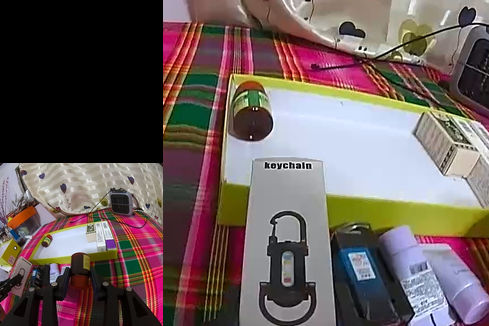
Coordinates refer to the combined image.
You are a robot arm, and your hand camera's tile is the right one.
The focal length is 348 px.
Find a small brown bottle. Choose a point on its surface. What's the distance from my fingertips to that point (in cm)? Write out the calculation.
Where the fingertips would meet: pixel (285, 293), depth ≈ 13.1 cm
Small brown bottle: pixel (252, 108), depth ≈ 25.9 cm
Ahead = object depth - fingertip depth = 25.9 - 13.1 = 12.8 cm
Right of the fingertips ≈ -2.6 cm
Down from the fingertips ≈ -10.7 cm
Straight-line distance = sqrt(ahead^2 + right^2 + down^2) = sqrt(12.8^2 + (-2.6)^2 + (-10.7)^2) = 16.9 cm
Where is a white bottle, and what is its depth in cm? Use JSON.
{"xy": [410, 275], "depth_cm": 19.1}
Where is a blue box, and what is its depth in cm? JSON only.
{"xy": [362, 275], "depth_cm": 15.9}
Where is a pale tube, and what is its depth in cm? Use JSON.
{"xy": [461, 286], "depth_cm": 18.8}
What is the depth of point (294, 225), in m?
0.123
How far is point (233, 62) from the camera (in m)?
0.404
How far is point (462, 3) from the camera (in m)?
0.475
